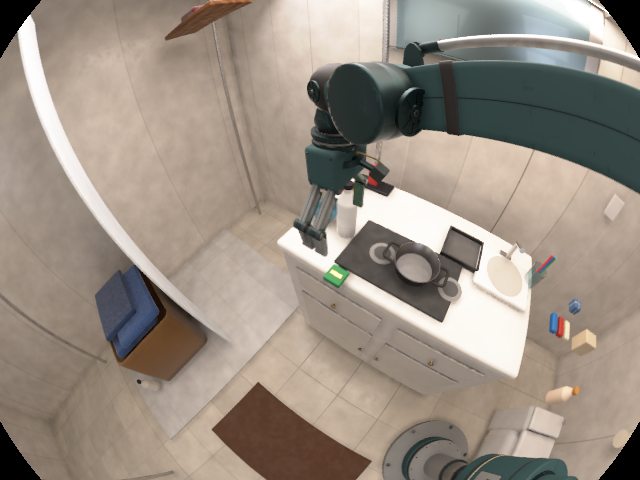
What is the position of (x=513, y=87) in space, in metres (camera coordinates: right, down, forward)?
(0.157, -0.124, 0.099)

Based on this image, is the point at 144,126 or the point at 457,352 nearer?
the point at 457,352

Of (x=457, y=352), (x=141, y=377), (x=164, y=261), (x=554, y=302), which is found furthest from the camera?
(x=164, y=261)

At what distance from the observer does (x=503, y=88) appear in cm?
10.8

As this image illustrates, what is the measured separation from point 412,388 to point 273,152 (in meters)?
2.024

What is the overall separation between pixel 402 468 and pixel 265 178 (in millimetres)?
2543

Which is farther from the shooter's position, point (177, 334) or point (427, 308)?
point (177, 334)

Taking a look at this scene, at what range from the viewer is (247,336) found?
54.10 inches

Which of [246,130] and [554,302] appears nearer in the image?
[554,302]

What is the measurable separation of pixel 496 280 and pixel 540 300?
92.6 centimetres

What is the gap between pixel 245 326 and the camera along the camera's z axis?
142.3cm

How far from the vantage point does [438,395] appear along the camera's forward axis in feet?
3.371

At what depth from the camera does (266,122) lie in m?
1.535

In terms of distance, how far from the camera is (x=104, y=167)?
34.95 inches

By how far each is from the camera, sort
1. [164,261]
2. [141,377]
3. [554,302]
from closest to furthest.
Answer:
1. [554,302]
2. [141,377]
3. [164,261]

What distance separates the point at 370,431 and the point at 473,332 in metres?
0.961

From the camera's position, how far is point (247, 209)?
221.6 centimetres

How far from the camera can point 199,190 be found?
164.1 centimetres

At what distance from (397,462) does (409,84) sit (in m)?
1.583

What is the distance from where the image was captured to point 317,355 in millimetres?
1294

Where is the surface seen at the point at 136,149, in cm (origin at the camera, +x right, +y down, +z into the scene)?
(-123.1, -60.7, 103.8)

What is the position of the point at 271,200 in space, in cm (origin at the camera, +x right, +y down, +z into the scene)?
(-51.4, -41.9, 228.6)

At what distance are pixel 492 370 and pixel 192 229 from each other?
7.106 feet
